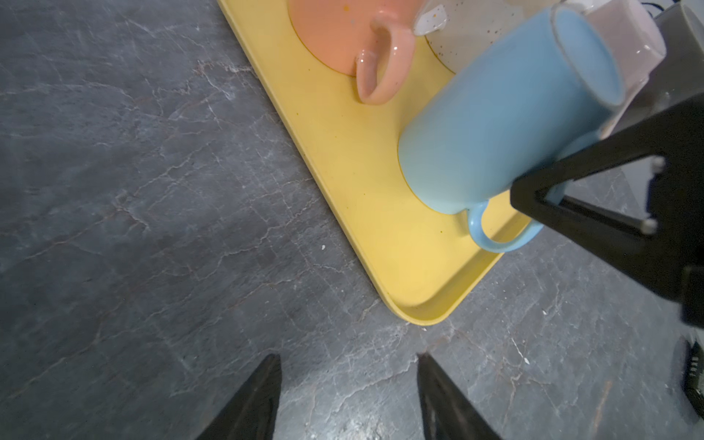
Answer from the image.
What depth does the camera see the spot at pixel [468, 91] at?
[A] 14.0 centimetres
[B] 8.4 centimetres
[C] 5.0 centimetres
A
Give me the depth of the light blue mug located at [495, 122].
[A] 25.7 centimetres
[B] 13.2 centimetres
[C] 3.5 centimetres
[D] 6.7 centimetres
B
Give an estimate of the distance between the yellow tray located at [343, 171] and the spot at pixel [62, 318].
[A] 7.4 centimetres
[B] 3.6 centimetres
[C] 15.2 centimetres
[D] 31.4 centimetres
C
